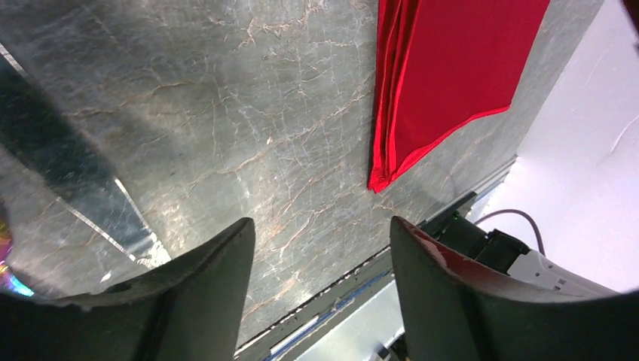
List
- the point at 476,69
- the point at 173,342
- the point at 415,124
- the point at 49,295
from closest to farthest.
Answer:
the point at 173,342 → the point at 49,295 → the point at 415,124 → the point at 476,69

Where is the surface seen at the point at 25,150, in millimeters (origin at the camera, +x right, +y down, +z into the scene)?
(-101, -10, 109)

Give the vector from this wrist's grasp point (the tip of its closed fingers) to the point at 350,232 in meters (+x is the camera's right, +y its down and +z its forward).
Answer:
(0.027, 0.032, 0.176)

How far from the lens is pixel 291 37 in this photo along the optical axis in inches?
6.14

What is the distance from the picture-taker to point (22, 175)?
11.2 cm

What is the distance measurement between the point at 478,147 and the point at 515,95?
8.8cm

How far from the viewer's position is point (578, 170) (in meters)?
0.647

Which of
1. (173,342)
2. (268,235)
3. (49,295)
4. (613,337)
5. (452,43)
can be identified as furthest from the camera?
(452,43)

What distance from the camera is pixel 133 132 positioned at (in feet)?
0.426

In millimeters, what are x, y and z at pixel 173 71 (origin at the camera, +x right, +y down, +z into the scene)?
(-59, -44, 127)

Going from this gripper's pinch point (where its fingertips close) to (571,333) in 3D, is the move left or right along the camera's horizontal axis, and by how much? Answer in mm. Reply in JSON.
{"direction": "right", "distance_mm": 36}

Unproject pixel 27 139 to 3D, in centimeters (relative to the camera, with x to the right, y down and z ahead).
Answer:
(-9.9, -1.4, 10.7)

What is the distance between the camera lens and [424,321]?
97 mm

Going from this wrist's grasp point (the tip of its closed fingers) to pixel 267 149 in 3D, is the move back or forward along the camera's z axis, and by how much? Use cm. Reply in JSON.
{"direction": "forward", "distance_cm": 3.7}

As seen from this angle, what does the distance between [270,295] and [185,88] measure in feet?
0.672

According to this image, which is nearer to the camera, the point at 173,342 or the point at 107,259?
the point at 173,342

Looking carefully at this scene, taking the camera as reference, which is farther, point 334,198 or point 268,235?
point 334,198

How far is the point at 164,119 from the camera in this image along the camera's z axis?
13.6 centimetres

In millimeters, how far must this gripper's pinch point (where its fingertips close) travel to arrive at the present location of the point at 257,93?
70

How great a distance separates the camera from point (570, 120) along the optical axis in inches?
24.51

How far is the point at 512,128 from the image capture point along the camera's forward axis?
55.6 centimetres

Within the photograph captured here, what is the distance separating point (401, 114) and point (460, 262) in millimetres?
191

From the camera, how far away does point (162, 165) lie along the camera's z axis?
0.147 m

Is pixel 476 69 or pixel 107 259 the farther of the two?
pixel 476 69

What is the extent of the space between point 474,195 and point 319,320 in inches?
14.77

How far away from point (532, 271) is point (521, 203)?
38.4 centimetres

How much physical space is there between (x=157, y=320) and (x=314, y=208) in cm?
19.5
